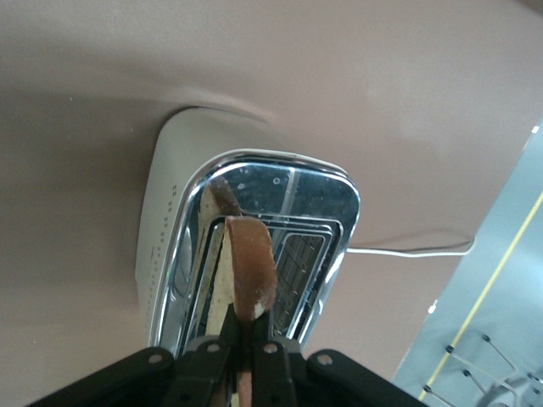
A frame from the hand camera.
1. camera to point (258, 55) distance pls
37.0cm
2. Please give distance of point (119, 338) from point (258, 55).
41.9cm
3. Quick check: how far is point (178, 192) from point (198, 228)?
3.0cm
